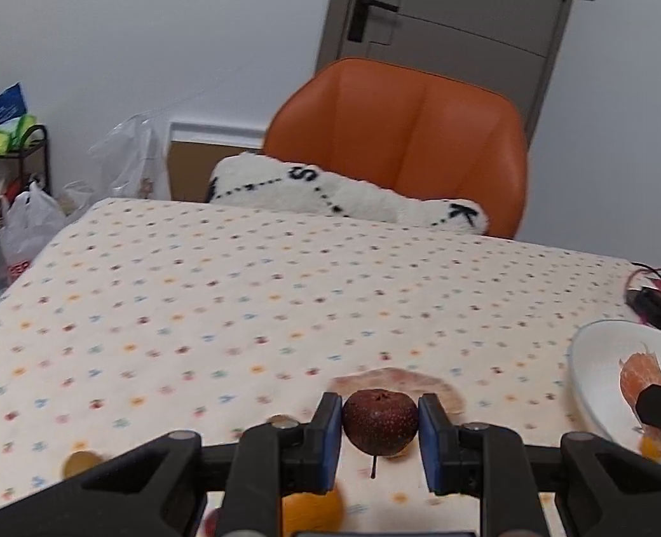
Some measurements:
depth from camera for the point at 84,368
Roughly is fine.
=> around 27 centimetres
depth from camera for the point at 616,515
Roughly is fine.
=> around 6 centimetres
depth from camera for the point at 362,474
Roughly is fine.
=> around 24 centimetres
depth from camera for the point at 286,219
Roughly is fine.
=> around 52 centimetres
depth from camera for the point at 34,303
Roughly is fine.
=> around 32 centimetres
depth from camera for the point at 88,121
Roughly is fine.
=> around 157 centimetres
